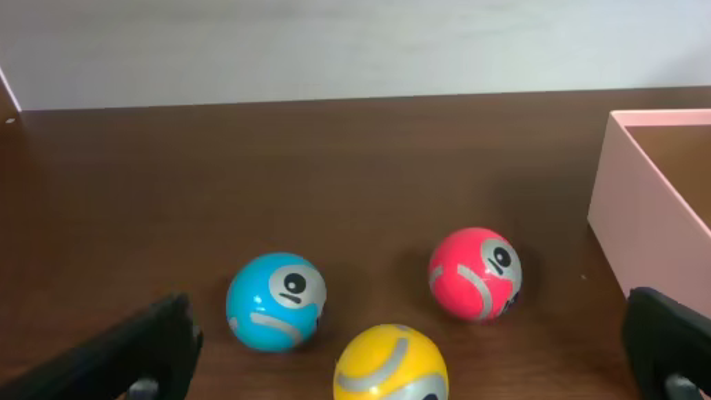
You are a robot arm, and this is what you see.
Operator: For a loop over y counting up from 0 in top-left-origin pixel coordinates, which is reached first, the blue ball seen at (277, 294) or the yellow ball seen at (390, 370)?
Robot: the blue ball
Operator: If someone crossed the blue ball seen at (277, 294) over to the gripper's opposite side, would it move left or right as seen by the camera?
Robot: right
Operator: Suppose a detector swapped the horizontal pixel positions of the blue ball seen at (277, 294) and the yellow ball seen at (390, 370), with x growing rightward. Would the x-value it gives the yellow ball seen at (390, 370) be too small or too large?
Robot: too small
